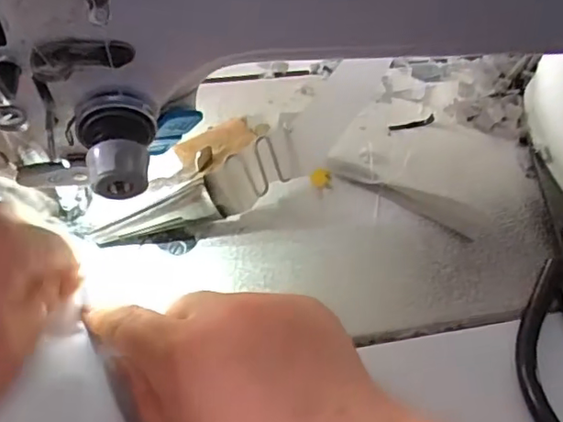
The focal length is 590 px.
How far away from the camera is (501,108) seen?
1.206 feet

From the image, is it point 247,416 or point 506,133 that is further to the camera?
point 506,133

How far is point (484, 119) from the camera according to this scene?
1.183 ft

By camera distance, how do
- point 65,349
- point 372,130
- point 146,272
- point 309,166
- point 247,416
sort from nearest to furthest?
point 247,416 → point 65,349 → point 146,272 → point 309,166 → point 372,130

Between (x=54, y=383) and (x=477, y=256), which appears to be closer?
(x=54, y=383)

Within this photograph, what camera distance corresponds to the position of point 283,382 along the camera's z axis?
0.21 m

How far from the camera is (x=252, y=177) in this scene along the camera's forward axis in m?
0.30

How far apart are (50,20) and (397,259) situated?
21.0 cm

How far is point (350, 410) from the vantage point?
209mm

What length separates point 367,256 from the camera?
1.018ft

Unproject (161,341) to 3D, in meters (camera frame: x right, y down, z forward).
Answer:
(-0.044, 0.048, 0.217)

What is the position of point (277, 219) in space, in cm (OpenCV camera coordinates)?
(-0.2, 0.5, 31.8)

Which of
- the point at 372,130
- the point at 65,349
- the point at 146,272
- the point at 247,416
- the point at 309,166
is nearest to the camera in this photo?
the point at 247,416

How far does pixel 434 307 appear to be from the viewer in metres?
0.30

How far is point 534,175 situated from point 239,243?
0.18 metres

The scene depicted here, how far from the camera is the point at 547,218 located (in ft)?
1.08

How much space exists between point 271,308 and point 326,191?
12.2cm

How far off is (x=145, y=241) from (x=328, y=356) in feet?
0.42

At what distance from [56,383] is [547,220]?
10.34 inches

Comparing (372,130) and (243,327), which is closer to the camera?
(243,327)

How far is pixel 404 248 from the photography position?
1.030 feet

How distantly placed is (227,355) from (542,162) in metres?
0.23

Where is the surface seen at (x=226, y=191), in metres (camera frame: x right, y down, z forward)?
(-0.027, -0.010, 0.291)
